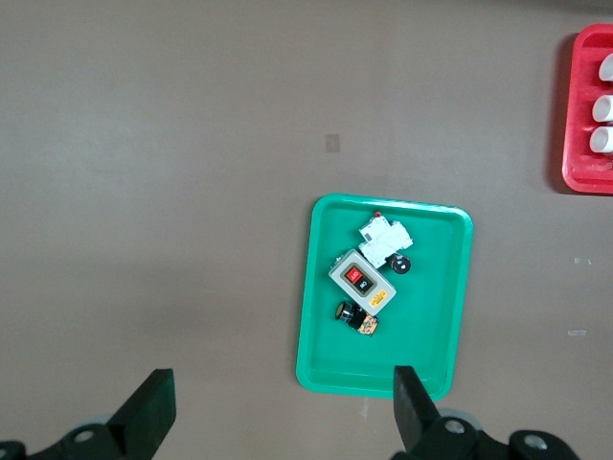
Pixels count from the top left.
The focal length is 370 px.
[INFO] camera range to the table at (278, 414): 26 inches
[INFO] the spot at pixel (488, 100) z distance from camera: 24 inches
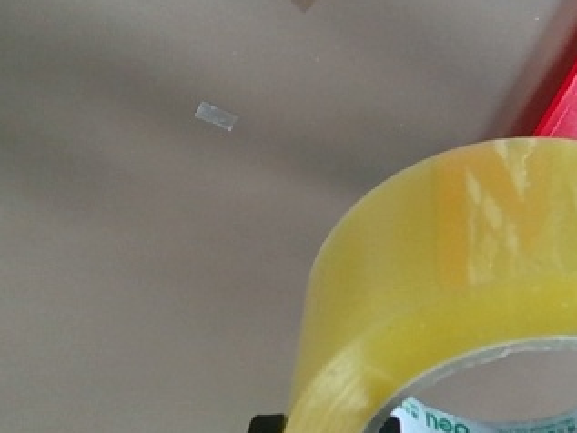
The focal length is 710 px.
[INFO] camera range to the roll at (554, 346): 5 inches
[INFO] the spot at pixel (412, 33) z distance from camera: 22 inches
